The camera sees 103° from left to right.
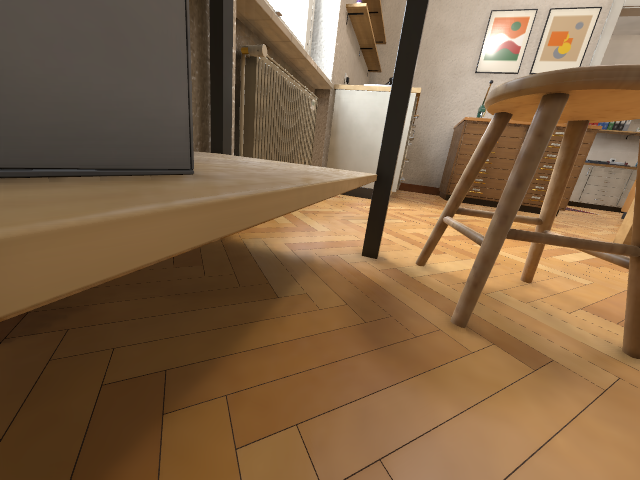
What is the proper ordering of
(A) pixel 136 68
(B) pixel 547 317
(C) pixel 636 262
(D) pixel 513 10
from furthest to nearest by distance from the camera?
(D) pixel 513 10 → (B) pixel 547 317 → (C) pixel 636 262 → (A) pixel 136 68

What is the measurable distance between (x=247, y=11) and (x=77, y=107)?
1275 millimetres

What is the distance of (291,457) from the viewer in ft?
0.79

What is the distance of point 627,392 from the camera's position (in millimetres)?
370

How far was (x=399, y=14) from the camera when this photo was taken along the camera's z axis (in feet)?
10.05

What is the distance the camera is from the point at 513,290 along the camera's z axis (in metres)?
0.68

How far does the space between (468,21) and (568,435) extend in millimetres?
4002

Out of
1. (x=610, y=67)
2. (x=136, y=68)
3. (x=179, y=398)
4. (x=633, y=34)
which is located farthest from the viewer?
(x=633, y=34)

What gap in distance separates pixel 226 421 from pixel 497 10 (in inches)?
165.69

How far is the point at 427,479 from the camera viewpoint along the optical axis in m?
0.23

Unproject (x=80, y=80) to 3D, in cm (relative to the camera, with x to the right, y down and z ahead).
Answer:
(-9.5, -6.3, 10.1)

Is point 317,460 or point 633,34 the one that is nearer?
point 317,460

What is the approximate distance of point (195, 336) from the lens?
37.6 cm

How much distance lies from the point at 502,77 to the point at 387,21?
1.52 metres

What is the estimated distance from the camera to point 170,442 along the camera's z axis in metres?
0.24

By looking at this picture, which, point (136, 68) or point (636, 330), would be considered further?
point (636, 330)

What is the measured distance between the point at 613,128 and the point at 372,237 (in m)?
6.71

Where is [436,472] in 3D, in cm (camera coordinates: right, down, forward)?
(11.1, 22.1, 24.2)

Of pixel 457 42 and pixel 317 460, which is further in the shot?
pixel 457 42

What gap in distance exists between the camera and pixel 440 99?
10.339 ft

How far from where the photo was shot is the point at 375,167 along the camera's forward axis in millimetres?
2108

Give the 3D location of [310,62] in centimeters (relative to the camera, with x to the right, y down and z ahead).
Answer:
(-5.6, -104.1, 149.0)

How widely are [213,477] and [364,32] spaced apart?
2.95m
